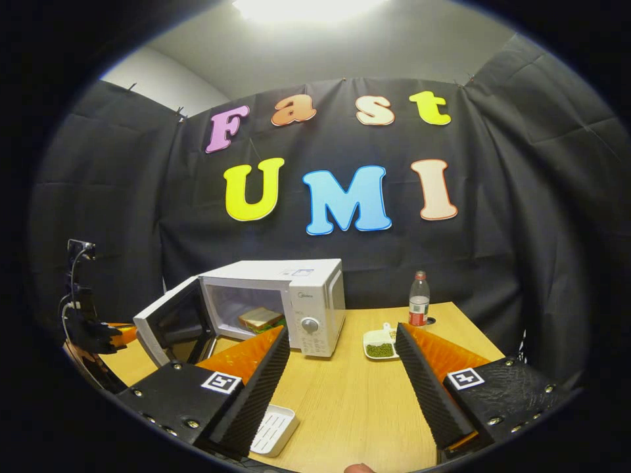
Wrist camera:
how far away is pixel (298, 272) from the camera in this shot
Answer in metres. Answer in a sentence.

The distance between the lens and pixel (298, 272) is 0.559 metres.

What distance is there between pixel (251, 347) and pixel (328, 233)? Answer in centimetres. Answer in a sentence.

Taking depth into account, pixel (251, 347) and pixel (328, 233) are 75.4 centimetres apart.

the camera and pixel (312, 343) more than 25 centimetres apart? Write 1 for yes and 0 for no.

1

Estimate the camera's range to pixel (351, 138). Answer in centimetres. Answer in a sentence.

The range from the camera to pixel (351, 138) is 83.8 centimetres.

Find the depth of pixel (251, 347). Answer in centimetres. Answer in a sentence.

From the lens, pixel (251, 347) is about 11.2 centimetres away.

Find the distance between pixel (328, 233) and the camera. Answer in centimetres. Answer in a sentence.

Pixel (328, 233) sits 85.4 centimetres from the camera.

